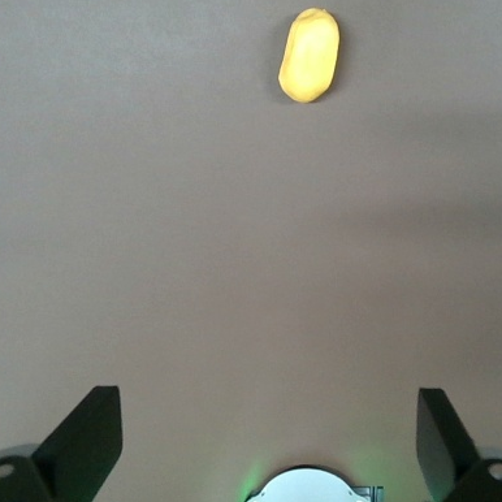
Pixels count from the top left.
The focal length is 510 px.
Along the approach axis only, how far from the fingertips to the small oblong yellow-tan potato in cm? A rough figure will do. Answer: For the fingertips to be even with the small oblong yellow-tan potato, the arm must advance 37 cm.
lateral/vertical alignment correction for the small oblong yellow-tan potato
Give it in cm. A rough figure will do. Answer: The alignment correction needed for the small oblong yellow-tan potato in the gripper's own frame is 2 cm to the right and 20 cm up.
